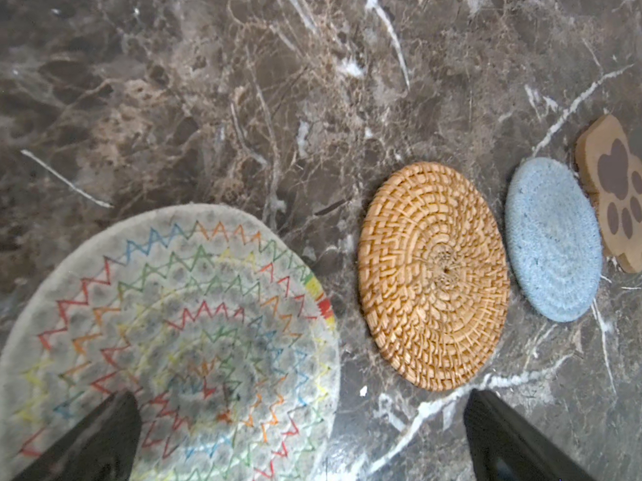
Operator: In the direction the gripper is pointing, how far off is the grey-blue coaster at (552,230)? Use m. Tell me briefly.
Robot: Close to 0.131 m.
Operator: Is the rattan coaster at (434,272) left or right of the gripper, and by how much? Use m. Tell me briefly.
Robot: 0.067 m right or so.
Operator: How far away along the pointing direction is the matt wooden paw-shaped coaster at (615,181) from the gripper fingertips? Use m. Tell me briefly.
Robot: 0.198 m or so.
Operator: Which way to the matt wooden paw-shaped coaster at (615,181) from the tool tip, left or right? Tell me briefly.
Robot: Right.
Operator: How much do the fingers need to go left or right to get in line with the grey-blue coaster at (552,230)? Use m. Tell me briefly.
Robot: Close to 0.168 m right.
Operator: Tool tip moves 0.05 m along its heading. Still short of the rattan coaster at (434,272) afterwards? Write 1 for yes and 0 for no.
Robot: 1
